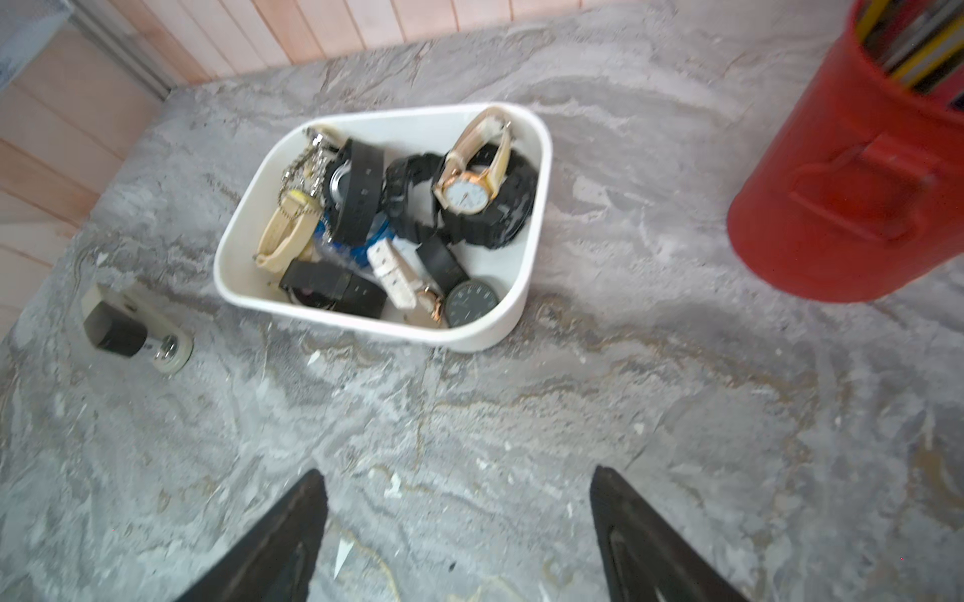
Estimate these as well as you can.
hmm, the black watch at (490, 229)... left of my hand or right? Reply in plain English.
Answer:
Right!
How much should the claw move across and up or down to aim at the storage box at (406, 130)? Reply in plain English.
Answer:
4.7 cm left and 7.9 cm up should do it.
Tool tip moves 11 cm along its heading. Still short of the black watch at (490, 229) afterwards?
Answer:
yep
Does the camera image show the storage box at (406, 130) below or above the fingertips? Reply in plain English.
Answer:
The storage box at (406, 130) appears above the fingertips in the camera image.
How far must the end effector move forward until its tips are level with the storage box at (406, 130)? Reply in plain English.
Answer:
Close to 23.5 cm.
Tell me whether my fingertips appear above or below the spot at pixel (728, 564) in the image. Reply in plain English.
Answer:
In the image, the fingertips are above the spot at pixel (728, 564).
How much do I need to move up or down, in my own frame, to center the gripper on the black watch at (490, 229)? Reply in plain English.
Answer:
That's 2.5 cm up, gripper frame.
